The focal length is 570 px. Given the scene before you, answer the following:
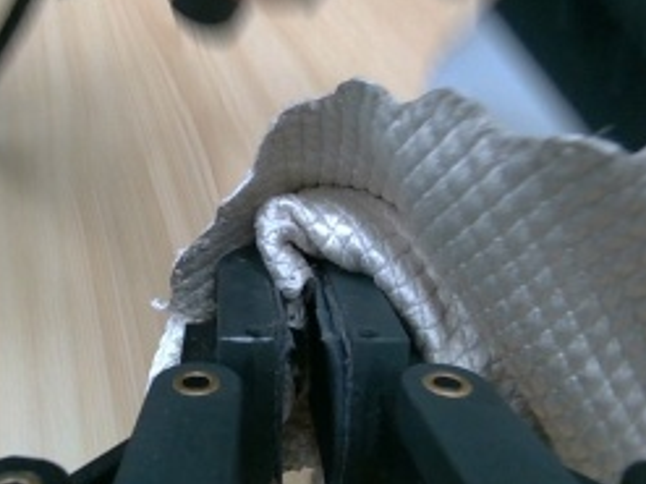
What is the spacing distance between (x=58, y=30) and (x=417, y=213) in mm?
343

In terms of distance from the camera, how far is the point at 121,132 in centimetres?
28.3

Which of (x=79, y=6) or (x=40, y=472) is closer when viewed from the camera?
(x=40, y=472)

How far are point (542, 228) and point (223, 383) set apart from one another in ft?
0.148

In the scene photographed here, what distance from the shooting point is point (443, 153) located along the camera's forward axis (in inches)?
3.33

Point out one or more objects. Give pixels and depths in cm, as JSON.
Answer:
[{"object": "pale quilted cloth", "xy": [534, 283], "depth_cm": 8.0}]

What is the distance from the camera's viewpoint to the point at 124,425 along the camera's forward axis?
18.8cm

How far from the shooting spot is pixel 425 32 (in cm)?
32.3

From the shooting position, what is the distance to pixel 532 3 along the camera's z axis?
79 millimetres

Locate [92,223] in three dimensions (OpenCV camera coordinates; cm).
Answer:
(-10.4, -0.8, 24.6)

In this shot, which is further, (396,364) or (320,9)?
(320,9)

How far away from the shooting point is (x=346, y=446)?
0.249 feet

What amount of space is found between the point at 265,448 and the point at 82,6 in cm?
37.5

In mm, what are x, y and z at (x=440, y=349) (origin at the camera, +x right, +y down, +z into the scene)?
(17, 16, 89)

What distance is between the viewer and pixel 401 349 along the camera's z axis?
0.076 meters

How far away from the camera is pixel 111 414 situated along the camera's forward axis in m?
0.190

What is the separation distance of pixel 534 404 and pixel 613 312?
1.7cm

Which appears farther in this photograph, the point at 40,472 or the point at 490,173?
the point at 490,173
